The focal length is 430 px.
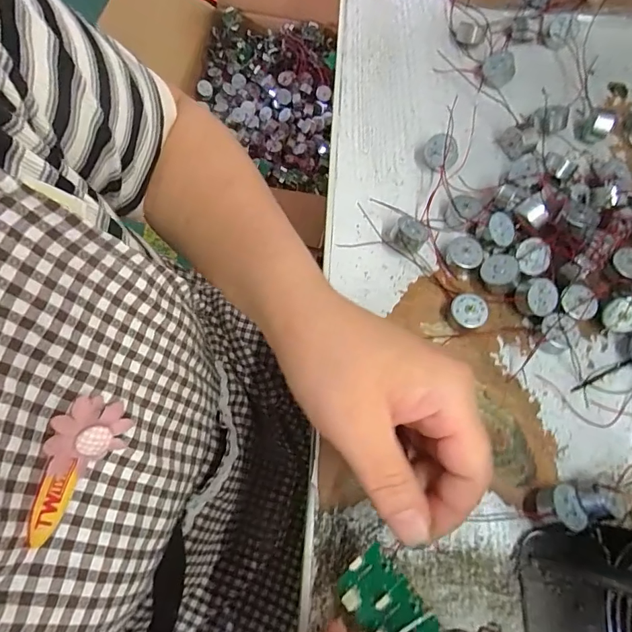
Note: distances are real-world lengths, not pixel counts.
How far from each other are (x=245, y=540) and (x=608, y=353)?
14.12 inches

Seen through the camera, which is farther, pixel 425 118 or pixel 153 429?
pixel 425 118

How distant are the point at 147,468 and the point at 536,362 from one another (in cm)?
24.0

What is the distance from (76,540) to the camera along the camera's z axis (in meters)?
0.194

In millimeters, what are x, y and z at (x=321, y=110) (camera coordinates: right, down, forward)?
(10, -344, 716)

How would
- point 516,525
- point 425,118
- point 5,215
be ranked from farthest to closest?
1. point 425,118
2. point 516,525
3. point 5,215

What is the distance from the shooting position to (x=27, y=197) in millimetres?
161

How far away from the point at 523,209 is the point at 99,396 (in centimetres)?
27.8

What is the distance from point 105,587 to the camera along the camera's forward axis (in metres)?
0.198

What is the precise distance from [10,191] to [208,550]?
1.085 ft

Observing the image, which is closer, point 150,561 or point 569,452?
point 150,561

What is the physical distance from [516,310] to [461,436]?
0.149 meters

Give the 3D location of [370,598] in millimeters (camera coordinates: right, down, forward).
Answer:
(25, 132, 200)

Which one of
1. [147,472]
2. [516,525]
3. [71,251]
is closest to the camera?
[71,251]

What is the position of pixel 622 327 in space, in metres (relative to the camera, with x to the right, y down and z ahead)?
(0.195, 0.007, 0.271)

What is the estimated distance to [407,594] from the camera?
195mm

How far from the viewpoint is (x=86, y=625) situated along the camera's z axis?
0.191 meters

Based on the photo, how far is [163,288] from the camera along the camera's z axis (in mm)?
223

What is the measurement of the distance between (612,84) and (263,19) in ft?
1.933

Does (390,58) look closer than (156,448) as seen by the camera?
No

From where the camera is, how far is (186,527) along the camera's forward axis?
1.099 ft

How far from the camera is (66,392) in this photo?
7.36 inches

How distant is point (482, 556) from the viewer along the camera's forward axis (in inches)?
9.32
